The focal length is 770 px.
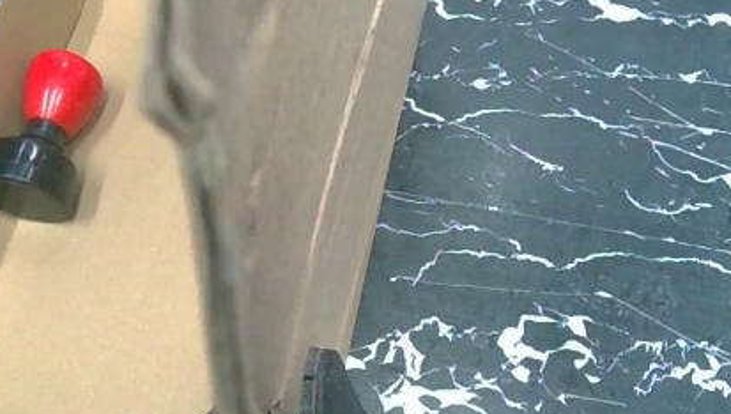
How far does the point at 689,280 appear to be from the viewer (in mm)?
350

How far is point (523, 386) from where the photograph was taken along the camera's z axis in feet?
1.079

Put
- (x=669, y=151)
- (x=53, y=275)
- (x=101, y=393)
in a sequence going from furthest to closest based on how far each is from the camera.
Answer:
(x=669, y=151) → (x=53, y=275) → (x=101, y=393)

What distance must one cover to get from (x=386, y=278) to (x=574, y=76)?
0.473ft

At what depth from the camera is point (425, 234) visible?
1.182ft

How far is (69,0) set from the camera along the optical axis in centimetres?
39.7

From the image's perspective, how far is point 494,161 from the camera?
14.81 inches

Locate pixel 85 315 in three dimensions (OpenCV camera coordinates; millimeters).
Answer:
(-126, 49, 338)

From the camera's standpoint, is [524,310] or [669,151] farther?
[669,151]

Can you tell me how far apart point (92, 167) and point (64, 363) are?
9.8 cm

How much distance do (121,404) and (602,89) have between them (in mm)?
275

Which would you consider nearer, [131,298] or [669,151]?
[131,298]

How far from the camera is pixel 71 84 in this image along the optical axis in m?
0.361

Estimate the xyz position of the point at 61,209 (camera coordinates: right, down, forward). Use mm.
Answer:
(-139, 1, 347)

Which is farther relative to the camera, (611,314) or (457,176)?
(457,176)

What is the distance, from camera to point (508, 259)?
0.354m

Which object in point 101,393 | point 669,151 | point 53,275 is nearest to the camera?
point 101,393

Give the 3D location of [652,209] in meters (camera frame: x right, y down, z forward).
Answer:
(0.134, 0.002, 0.365)

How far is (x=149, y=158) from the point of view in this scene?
1.231 ft

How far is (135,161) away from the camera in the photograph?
0.373m

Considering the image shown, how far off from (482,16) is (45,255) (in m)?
0.250

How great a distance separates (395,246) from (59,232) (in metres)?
0.158

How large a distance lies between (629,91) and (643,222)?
2.82 inches
